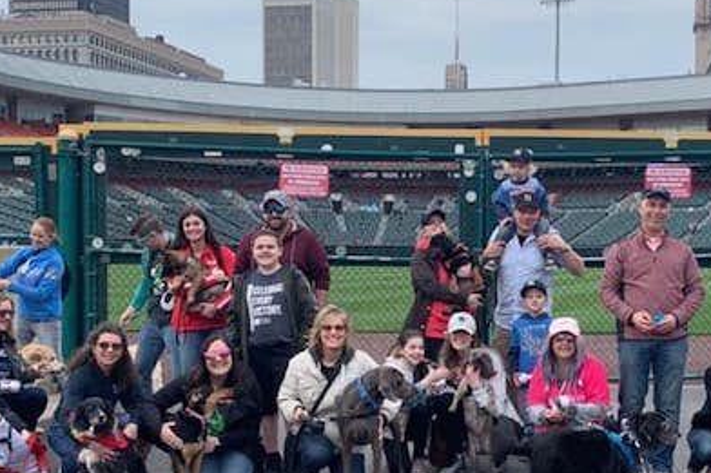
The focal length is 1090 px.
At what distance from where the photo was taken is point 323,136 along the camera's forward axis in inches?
387

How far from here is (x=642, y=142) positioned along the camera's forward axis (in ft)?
33.2

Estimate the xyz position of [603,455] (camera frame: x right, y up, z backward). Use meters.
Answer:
(1.37, -1.21, -5.91)

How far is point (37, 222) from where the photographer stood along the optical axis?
8658mm

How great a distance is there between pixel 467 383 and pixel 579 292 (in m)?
12.3

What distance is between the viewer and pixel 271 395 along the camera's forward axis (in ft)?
23.5

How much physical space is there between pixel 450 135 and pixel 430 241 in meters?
2.76

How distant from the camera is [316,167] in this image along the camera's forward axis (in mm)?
9523

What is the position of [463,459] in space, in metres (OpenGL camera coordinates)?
(0.72, -1.49, -7.22)

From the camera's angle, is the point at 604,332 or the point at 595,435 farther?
the point at 604,332

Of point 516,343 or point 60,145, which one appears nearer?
point 516,343

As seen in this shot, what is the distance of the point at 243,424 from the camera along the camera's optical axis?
682cm

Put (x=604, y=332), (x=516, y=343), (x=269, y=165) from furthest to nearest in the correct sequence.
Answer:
(x=604, y=332)
(x=269, y=165)
(x=516, y=343)

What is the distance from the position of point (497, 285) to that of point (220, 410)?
7.20 ft

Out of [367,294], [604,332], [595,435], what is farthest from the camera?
[604,332]

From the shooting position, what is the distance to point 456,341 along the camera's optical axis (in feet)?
22.2

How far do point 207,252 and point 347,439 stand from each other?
190 cm

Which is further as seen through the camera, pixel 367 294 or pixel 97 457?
pixel 367 294

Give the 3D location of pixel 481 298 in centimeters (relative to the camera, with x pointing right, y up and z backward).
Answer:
(90, -44, -778)

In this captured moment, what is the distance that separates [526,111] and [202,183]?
51.9m

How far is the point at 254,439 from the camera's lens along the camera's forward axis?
22.7ft

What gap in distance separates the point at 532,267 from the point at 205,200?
3628mm

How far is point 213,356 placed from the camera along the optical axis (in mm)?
6687
